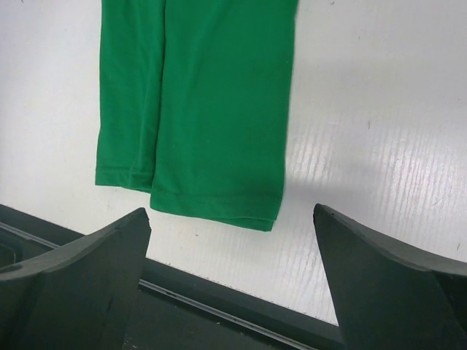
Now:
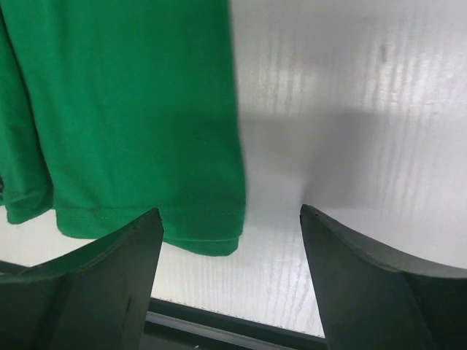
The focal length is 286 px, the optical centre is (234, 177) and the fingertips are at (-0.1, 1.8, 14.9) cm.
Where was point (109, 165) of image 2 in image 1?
[196, 165]
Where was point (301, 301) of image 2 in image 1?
[306, 284]
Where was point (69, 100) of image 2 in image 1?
[182, 125]
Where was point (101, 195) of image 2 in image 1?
[184, 185]
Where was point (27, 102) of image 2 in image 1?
[158, 118]
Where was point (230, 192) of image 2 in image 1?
[273, 190]
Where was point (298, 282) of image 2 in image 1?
[306, 268]
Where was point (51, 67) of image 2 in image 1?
[177, 106]
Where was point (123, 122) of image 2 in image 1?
[211, 141]
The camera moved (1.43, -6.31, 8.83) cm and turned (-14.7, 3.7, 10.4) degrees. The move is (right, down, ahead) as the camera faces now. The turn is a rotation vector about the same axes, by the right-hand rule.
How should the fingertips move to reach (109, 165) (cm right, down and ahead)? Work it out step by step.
In image 1: (196, 165)
Lens distortion: small
Corrected for the turn = (196, 165) rotated by (14.7, -3.7, -10.4) degrees = (166, 98)
Disparity in y = 98 - 165 = -67 px
Pixels from centre = 98 - 177 = -79 px
Depth = (focal length · move down - pixels from centre · move ahead) / disparity = (286 · (-6.31) - (-79) · 8.83) / (-67) = (-1804.66 - (-697.57)) / (-67) = -1107.09 / (-67) = 16.5 cm
Right of the camera = (x - centre x) · depth / focal length = (109 - 234) · 16.5 / 286 = -7.2 cm
Down from the camera = (y - centre y) · depth / focal length = (165 - 177) · 16.5 / 286 = -0.7 cm
From the fingertips = (right, down, depth) - fingertips = (-7.2, -0.7, 16.5) - (-0.1, 1.8, 14.9) = (-7.1, -2.5, 1.6) cm
Between the fingers? no
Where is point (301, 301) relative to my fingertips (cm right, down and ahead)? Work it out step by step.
In image 1: (306, 284)
Lens distortion: small
Corrected for the turn = (306, 284) rotated by (14.7, -3.7, -10.4) degrees = (294, 194)
Disparity in y = 194 - 301 = -107 px
Pixels from centre = 194 - 177 = 17 px
Depth = (focal length · move down - pixels from centre · move ahead) / disparity = (286 · (-6.31) - 17 · 8.83) / (-107) = (-1804.66 - 150.11) / (-107) = -1954.77 / (-107) = 18.3 cm
Right of the camera = (x - centre x) · depth / focal length = (301 - 234) · 18.3 / 286 = 4.3 cm
Down from the camera = (y - centre y) · depth / focal length = (301 - 177) · 18.3 / 286 = 7.9 cm
From the fingertips = (right, down, depth) - fingertips = (4.3, 7.9, 18.3) - (-0.1, 1.8, 14.9) = (4.4, 6.1, 3.4) cm
Between the fingers? no
